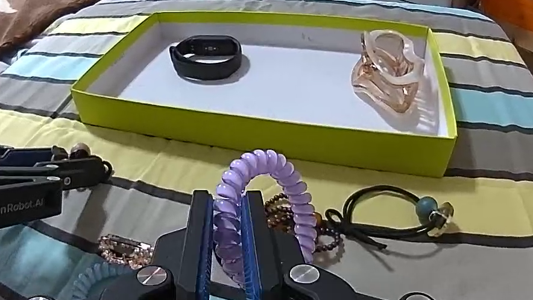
The physical width of the black wristband at (x=196, y=46) comes out to 61mm.
The tray at (x=290, y=98) is at a depth of 284mm.
